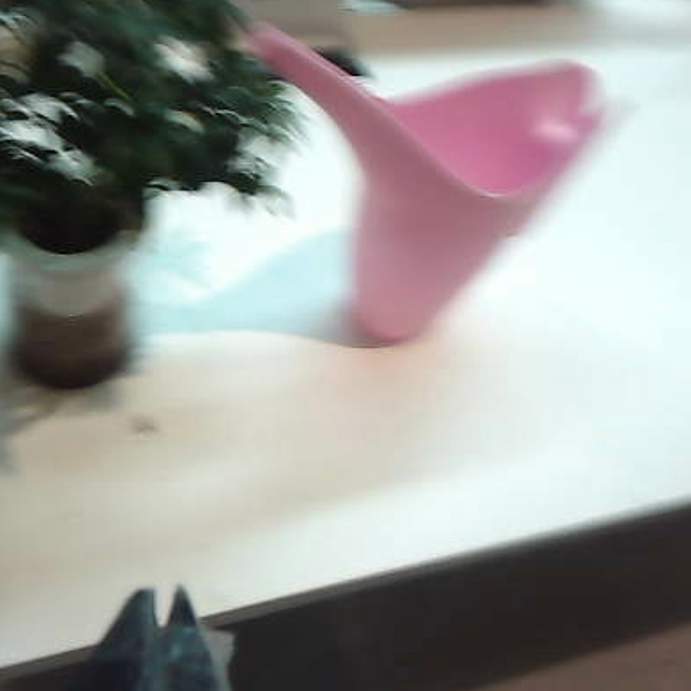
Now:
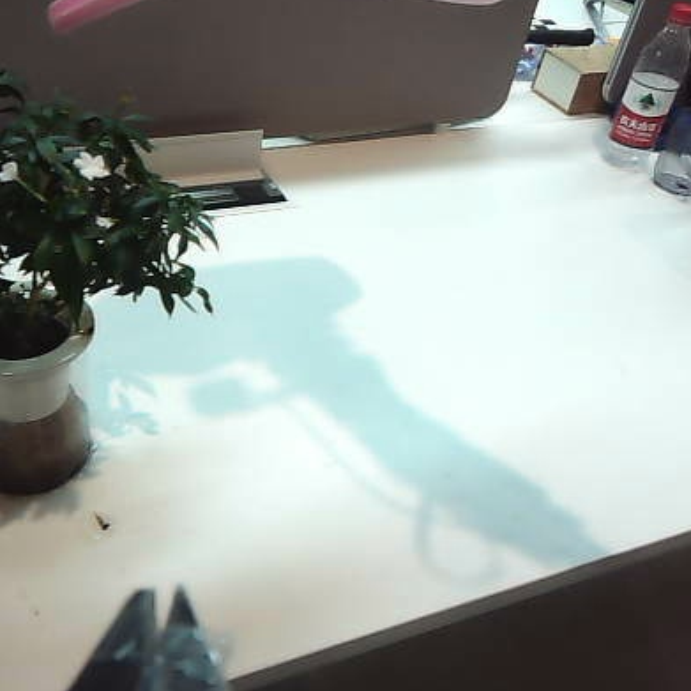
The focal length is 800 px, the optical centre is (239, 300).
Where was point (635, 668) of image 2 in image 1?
[657, 584]
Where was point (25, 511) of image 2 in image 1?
[65, 406]
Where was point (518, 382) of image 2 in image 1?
[606, 311]
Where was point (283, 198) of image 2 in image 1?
[362, 72]
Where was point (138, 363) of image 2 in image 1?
[192, 252]
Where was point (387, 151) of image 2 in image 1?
[485, 23]
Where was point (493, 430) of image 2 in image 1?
[573, 363]
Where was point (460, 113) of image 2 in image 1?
out of view
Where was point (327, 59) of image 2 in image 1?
out of view
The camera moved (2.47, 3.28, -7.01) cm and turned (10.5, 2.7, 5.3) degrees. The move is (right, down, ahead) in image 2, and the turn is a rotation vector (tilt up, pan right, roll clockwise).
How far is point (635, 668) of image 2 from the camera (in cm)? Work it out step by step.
In image 1: (657, 584)
Lens distortion: small
Without the rotation = (657, 584) rotated by (-10.5, -2.7, -5.3) degrees = (674, 710)
Disparity in y = 710 - 668 = 42 px
Pixels from centre = 710 - 300 = 410 px
Depth = (focal length · move down - pixels from centre · move ahead) / disparity = (800 · 3.28 - 410 · (-7.01)) / 42 = (2624 - (-2874.1)) / 42 = 5498.1 / 42 = 130.9 cm
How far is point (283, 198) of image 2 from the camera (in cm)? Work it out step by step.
In image 1: (362, 72)
Lens distortion: small
Without the rotation = (362, 72) rotated by (-10.5, -2.7, -5.3) degrees = (306, 217)
Disparity in x = 306 - 283 = 23 px
Pixels from centre = 306 - 239 = 67 px
Depth = (focal length · move right - pixels from centre · move ahead) / disparity = (800 · 2.47 - 67 · (-7.01)) / 23 = (1976 - (-469.67)) / 23 = 2445.67 / 23 = 106.3 cm
